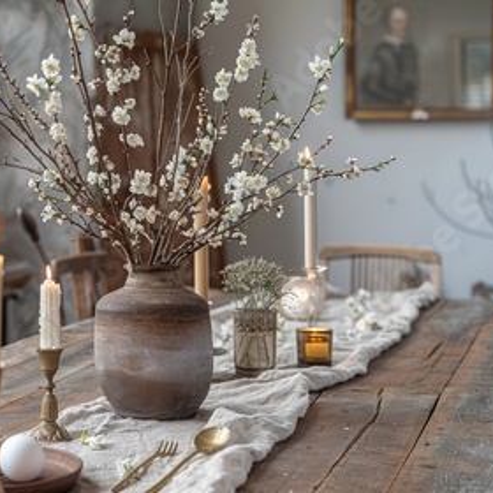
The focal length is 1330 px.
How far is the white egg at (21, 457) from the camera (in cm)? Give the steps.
Edges: (21, 433), (21, 482)
Real size ~ 5.7 cm
Apparent size = 482 - 433 = 49 px
Distance from the camera = focal length * real size / apparent size = 1330 * 5.7 / 49 = 154.7 cm
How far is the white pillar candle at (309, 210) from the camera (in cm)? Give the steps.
Edges: (306, 146), (311, 275)
Real size ~ 26.3 cm
Apparent size = sqrt((311 - 306)**2 + (275 - 146)**2) = 129 px
Distance from the camera = focal length * real size / apparent size = 1330 * 26.3 / 129 = 271.2 cm
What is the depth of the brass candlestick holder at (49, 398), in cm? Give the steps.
Edges: (49, 349), (52, 441)
Real size ~ 13.1 cm
Apparent size = sqrt((52 - 49)**2 + (441 - 349)**2) = 92 px
Distance from the camera = focal length * real size / apparent size = 1330 * 13.1 / 92 = 189.4 cm
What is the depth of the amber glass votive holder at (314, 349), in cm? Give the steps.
Edges: (314, 326), (314, 365)
Real size ~ 7.3 cm
Apparent size = 365 - 326 = 39 px
Distance from the camera = focal length * real size / apparent size = 1330 * 7.3 / 39 = 248.9 cm
